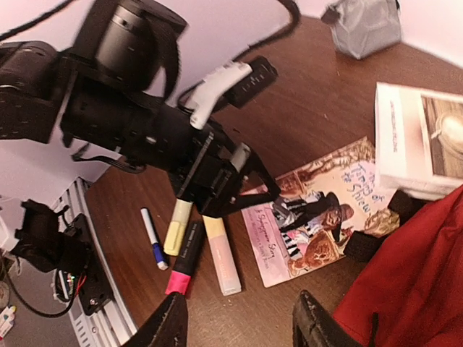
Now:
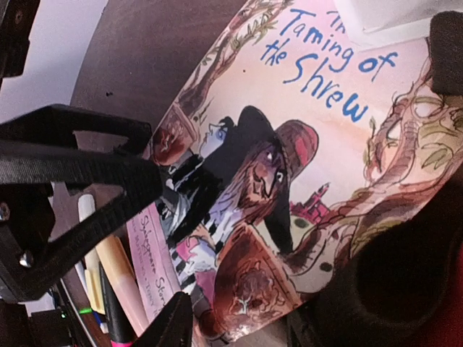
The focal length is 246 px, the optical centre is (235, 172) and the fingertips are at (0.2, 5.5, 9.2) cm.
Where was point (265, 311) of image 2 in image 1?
[326, 258]
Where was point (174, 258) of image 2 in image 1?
[284, 236]
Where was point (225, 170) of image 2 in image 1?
[317, 210]
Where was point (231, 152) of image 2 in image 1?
[320, 205]
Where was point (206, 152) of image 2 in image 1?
[309, 200]
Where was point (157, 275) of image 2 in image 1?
[270, 242]
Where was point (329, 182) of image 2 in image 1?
[354, 225]
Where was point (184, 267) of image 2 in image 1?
[290, 241]
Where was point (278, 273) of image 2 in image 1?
[333, 247]
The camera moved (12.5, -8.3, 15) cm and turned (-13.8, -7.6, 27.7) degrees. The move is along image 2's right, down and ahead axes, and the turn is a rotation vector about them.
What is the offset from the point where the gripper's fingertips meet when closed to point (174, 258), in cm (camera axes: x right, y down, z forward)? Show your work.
Match in image 1: (284, 236)
Lens distortion: small
Corrected for the turn = (284, 236) rotated by (13.8, 7.6, -27.7) degrees = (327, 141)
Parallax in x = 327 − 174 = 153 px
Pixels from centre = 327 − 235 = 92 px
Depth = (focal length × move right − pixels from centre × move ahead) ÷ parallax = (246 × 12.5 − 92 × 15) ÷ 153 = (3075 − 1380) ÷ 153 = 1695 ÷ 153 = 11.1 cm
Right of the camera ≈ -2.9 cm
Down from the camera ≈ 4.2 cm
Offset = (right, down, depth) − fingertips = (-2.9, 4.2, 11.1) − (0.2, 5.5, 9.2) = (-3.1, -1.3, 1.9) cm
Would closing now pinch that exact spot? no
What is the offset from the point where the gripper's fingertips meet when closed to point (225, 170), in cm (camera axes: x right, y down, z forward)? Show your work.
Match in image 1: (317, 210)
Lens distortion: too large to triangulate
Depth by eye ≈ 10.7 cm
Right of the camera = (x − centre x) × depth ÷ focal length = (225 − 235) × 10.7 ÷ 246 = -0.4 cm
Down from the camera = (y − centre y) × depth ÷ focal length = (170 − 172) × 10.7 ÷ 246 = -0.1 cm
Offset = (right, down, depth) − fingertips = (-0.4, -0.1, 10.7) − (0.2, 5.5, 9.2) = (-0.6, -5.6, 1.5) cm
Would closing now pinch that exact spot? no
